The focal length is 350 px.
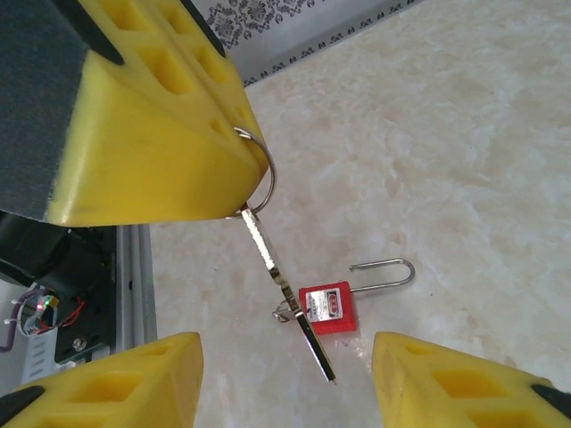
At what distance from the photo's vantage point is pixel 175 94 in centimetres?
6.3

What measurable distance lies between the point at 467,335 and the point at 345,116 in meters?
0.299

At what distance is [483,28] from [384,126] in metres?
0.212

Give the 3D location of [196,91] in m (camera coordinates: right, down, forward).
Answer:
(-0.018, -0.025, 0.070)

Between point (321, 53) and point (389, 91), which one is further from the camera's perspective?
point (321, 53)

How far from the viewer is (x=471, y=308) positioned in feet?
0.919

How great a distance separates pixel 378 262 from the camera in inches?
12.79

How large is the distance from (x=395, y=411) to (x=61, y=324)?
43.0cm

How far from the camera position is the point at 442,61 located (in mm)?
458

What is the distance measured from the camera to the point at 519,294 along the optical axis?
274 millimetres

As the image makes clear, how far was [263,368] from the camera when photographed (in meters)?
0.306

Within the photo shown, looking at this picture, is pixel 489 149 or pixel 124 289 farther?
pixel 124 289

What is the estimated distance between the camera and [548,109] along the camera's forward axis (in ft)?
1.192

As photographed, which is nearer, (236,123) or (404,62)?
(236,123)

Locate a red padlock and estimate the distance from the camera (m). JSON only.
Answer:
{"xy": [328, 308], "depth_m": 0.297}

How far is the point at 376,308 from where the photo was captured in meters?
0.305

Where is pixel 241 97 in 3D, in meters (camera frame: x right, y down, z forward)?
(-0.011, -0.030, 0.087)

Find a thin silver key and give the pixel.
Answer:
[277,272]
